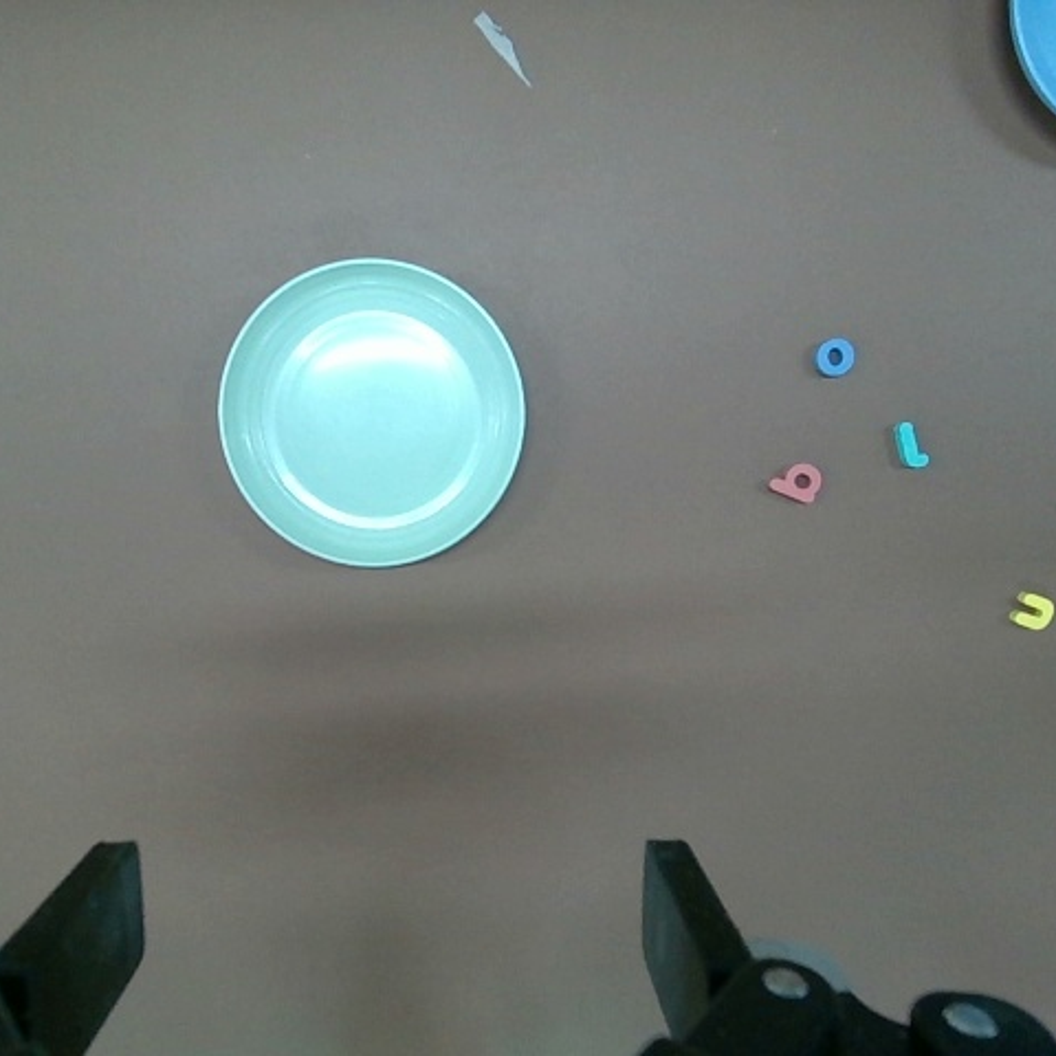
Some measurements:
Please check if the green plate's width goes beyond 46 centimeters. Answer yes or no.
No

